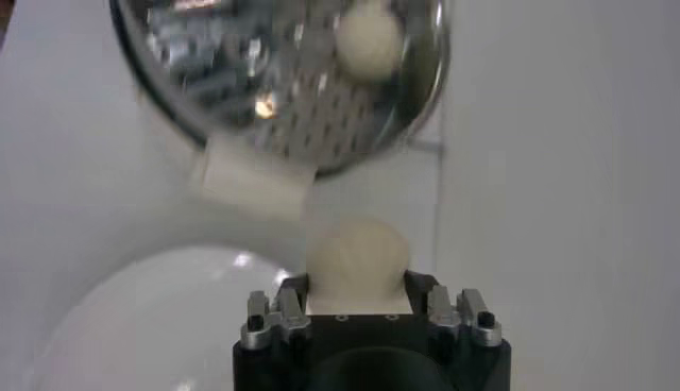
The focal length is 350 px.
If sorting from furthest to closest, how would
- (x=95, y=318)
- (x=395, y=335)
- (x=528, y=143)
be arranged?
(x=528, y=143)
(x=95, y=318)
(x=395, y=335)

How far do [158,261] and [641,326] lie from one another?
1.674 ft

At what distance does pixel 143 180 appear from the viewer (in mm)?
406

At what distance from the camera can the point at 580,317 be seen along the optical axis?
400mm

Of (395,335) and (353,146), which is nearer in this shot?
(395,335)

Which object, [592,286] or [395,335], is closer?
[395,335]

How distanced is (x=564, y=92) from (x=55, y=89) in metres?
0.63

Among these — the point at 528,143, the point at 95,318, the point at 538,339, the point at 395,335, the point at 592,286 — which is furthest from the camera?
the point at 528,143

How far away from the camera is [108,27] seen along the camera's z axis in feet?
1.33

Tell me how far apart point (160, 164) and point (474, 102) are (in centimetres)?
50.2

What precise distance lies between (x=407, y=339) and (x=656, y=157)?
40.6 cm

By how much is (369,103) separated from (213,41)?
0.17m

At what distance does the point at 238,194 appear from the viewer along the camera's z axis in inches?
10.45

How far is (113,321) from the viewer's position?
36.7cm

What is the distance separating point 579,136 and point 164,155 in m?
0.53

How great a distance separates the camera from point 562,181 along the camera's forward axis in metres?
0.46

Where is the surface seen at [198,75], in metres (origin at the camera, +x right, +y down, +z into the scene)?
(-0.126, -0.110, 0.303)

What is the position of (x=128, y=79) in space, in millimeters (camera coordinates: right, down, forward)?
(-254, -145, 409)

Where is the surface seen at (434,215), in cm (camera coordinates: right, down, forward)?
(15.9, 2.3, 60.9)

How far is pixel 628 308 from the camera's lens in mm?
366

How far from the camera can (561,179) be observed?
46.3cm

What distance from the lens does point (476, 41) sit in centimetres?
62.6
